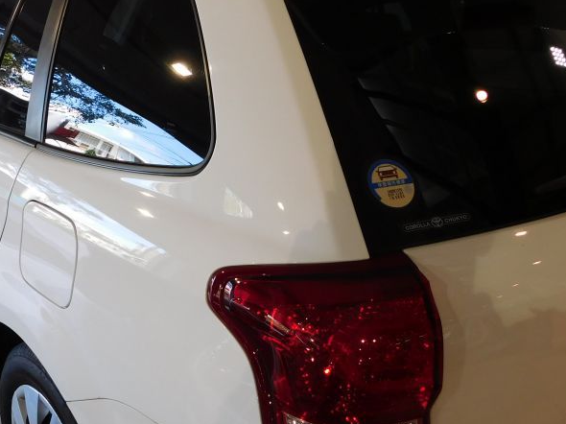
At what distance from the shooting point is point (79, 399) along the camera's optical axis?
124 cm

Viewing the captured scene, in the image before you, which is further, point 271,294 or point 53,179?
point 53,179

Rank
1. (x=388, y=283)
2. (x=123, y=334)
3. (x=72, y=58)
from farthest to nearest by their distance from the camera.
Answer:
(x=72, y=58)
(x=123, y=334)
(x=388, y=283)

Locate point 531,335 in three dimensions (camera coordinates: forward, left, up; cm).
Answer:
(102, -37, -19)

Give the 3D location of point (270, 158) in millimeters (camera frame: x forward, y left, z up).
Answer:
(971, 19, 75)

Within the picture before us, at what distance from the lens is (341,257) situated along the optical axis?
910 millimetres

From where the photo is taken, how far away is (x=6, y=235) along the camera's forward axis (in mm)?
1391

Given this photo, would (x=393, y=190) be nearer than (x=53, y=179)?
Yes

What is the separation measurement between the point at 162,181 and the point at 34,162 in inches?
15.5

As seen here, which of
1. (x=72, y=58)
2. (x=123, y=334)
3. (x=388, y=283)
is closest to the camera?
(x=388, y=283)

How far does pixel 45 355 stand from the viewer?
1.30 m

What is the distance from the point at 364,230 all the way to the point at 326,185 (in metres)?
0.08

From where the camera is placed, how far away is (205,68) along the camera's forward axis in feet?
3.59

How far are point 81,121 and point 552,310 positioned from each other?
90 centimetres

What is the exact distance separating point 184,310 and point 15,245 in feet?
1.79

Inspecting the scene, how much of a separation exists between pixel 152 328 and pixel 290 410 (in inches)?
11.0

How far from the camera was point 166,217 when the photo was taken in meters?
1.08

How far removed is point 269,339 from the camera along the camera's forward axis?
0.91 meters

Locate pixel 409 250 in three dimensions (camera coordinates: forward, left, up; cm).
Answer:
(95, -17, -5)

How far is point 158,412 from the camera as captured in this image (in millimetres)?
1067

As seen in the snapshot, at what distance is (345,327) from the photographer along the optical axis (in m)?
0.90

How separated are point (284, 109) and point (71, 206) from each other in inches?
19.2

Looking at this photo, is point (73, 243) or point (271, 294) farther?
point (73, 243)
